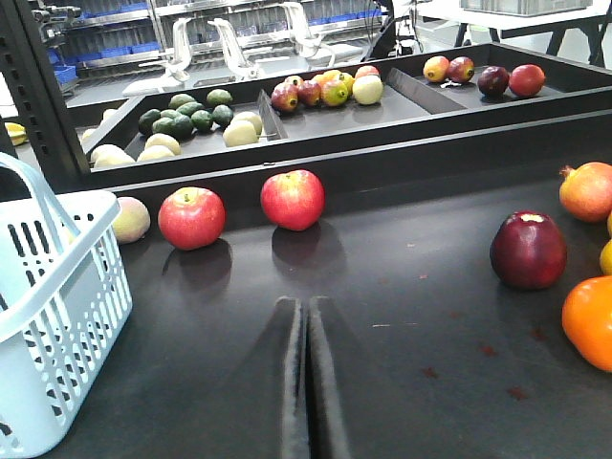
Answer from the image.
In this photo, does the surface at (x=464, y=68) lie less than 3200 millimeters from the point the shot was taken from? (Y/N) Y
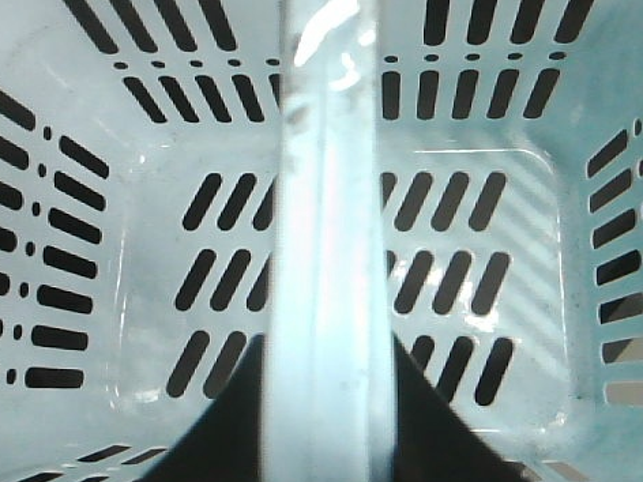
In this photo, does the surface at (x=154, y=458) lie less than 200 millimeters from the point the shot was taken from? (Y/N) N
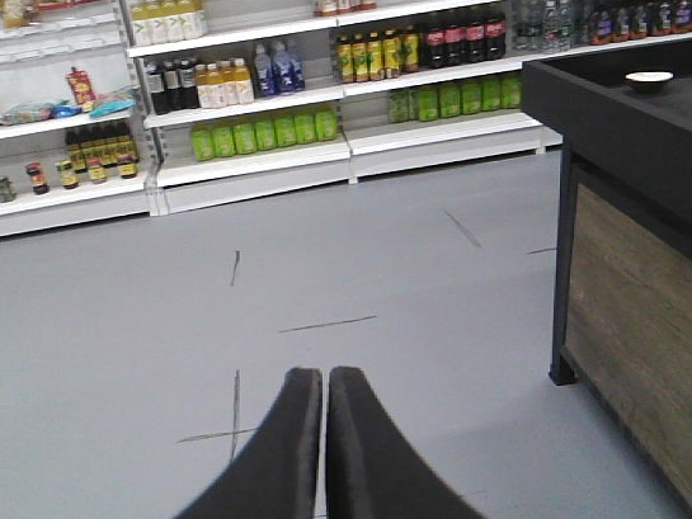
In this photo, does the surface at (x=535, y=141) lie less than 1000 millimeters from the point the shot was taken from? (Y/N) N
